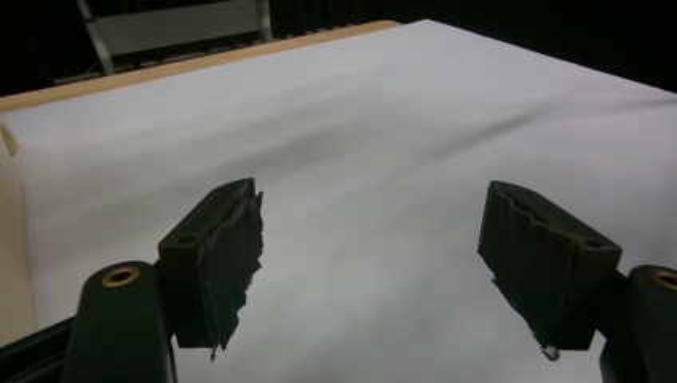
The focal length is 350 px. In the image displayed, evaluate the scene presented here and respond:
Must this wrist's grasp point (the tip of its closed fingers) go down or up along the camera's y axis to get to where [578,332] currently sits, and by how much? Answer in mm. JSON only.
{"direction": "down", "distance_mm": 21}

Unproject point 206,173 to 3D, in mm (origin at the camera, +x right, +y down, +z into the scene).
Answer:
(-106, -15, 278)

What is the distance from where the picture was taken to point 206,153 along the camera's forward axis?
299 millimetres

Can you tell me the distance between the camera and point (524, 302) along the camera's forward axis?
0.260ft

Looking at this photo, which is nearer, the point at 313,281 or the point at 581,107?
the point at 313,281

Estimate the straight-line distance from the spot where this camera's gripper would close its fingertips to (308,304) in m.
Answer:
0.099

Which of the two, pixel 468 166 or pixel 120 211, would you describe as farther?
pixel 468 166

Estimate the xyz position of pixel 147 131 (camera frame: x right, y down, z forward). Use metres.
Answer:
(-0.179, -0.056, 0.323)

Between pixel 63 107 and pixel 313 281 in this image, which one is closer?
pixel 313 281

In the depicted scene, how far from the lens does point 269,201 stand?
0.834ft

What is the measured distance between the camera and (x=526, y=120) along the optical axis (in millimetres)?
361

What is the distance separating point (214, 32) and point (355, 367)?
5.888 feet

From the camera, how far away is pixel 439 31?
1.958ft

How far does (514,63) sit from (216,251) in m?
0.532

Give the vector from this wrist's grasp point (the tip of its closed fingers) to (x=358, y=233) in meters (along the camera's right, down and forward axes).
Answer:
(0.004, 0.021, 0.120)

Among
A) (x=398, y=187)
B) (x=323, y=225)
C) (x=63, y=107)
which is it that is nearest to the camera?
(x=323, y=225)

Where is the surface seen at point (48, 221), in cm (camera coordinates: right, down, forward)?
(-19.7, 2.0, 23.3)

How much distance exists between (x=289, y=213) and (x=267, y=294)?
0.066 meters

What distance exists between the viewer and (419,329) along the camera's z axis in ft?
0.599

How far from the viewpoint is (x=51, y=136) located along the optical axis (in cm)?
31.4

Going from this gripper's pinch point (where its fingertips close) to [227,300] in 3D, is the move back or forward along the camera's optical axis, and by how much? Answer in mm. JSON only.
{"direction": "back", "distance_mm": 35}

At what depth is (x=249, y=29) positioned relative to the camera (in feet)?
5.515

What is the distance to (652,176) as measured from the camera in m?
0.291

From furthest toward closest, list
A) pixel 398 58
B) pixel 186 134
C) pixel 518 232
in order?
pixel 398 58, pixel 186 134, pixel 518 232

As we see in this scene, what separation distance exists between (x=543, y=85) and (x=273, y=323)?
433 millimetres

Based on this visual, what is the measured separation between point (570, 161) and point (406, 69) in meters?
0.235

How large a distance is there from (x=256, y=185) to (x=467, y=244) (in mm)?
158
